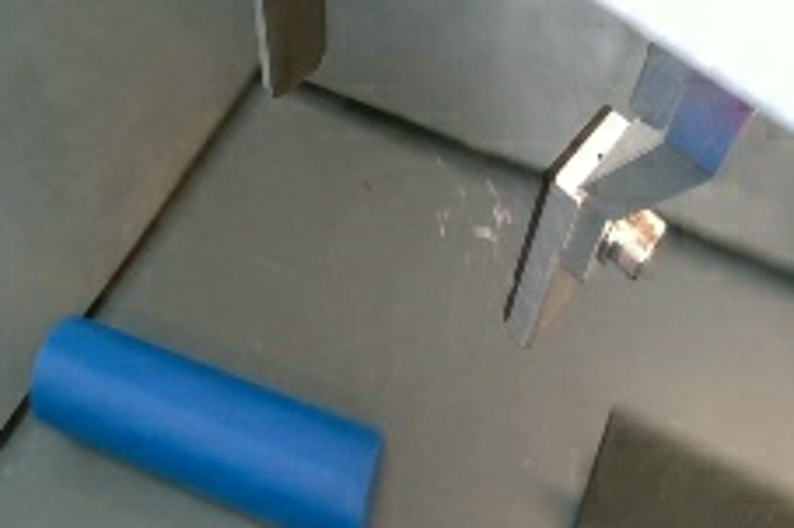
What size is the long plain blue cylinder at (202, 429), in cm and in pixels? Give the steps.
True size ≈ 15.0 cm
Opposite edges: (35, 363), (370, 496)
Size in the image = √((370 - 35)² + (496 - 363)²) = 360 px
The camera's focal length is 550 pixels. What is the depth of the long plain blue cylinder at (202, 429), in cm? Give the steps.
Depth = focal length × true size / size in the image = 550 × 15.0 / 360 = 22.9 cm
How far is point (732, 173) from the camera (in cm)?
29.1
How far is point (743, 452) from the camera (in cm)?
24.9
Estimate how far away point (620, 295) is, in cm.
29.1
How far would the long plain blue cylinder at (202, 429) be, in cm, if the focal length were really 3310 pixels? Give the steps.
Depth = focal length × true size / size in the image = 3310 × 15.0 / 360 = 137.9 cm
